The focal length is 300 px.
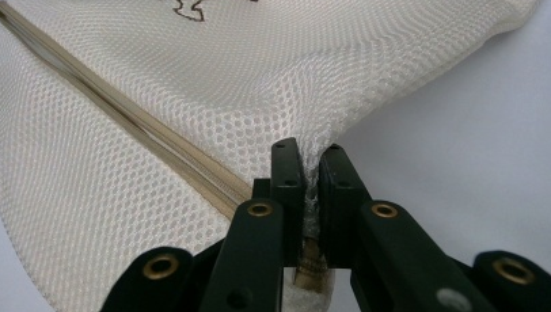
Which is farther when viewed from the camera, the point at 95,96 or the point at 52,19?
the point at 52,19

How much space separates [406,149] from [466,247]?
0.060 metres

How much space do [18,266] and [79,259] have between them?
12.4 cm

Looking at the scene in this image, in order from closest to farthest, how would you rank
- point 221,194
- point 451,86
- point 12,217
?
point 221,194, point 12,217, point 451,86

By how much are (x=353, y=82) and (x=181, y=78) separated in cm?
10.7

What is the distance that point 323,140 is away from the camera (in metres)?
0.096

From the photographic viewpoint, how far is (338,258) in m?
0.078

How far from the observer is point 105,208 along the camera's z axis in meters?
0.131

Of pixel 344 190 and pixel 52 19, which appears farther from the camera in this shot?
pixel 52 19

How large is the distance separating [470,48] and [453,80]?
2.30 inches

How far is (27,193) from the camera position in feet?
0.529

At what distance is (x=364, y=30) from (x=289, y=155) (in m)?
0.139

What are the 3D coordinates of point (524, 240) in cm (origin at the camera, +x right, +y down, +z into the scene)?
(12.0, 4.1, 14.0)

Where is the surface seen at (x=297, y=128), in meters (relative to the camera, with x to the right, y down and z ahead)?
(0.008, -0.010, 0.107)

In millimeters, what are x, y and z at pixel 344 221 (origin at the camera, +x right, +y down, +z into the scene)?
(18, 17, 76)

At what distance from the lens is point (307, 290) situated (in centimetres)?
8.4

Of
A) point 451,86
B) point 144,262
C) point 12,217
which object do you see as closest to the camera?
point 144,262

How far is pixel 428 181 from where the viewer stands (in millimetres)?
164

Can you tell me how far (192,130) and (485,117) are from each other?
0.168m

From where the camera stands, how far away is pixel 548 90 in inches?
6.80

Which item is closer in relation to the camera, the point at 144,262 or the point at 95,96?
the point at 144,262

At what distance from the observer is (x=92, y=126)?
0.524 ft

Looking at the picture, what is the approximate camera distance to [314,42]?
0.204 metres
